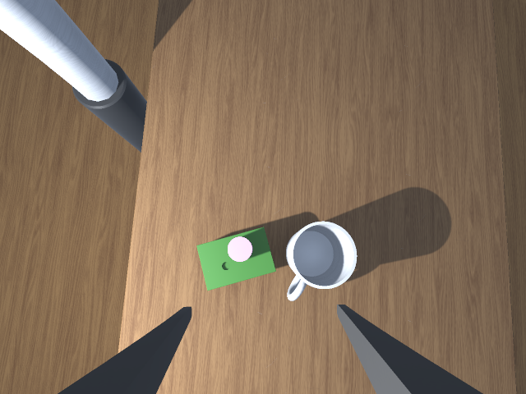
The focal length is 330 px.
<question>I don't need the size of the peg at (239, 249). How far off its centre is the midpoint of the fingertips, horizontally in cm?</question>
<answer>Around 3.7 cm</answer>
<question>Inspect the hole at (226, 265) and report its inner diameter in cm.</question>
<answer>Around 1.2 cm</answer>
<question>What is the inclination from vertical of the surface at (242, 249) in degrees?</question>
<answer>Around 90°</answer>
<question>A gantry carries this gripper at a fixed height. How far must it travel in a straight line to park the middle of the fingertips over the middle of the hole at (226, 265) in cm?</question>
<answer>Around 4.9 cm</answer>
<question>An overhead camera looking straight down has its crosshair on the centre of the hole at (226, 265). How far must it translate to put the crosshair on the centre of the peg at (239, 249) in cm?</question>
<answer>Around 3.2 cm</answer>
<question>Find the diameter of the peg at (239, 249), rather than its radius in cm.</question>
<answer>Around 3.3 cm</answer>
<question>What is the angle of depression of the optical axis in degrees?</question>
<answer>Around 81°</answer>
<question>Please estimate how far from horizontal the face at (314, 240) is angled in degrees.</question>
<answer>Around 0°</answer>
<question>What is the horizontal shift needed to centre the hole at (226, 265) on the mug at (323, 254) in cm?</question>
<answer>Around 13.1 cm</answer>
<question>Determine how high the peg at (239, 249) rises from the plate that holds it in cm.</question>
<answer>Around 3.6 cm</answer>
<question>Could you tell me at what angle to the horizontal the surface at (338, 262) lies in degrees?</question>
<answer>Around 88°</answer>
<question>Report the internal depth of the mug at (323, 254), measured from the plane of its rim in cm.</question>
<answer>Around 10.2 cm</answer>
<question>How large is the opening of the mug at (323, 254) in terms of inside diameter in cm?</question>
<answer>Around 7.8 cm</answer>
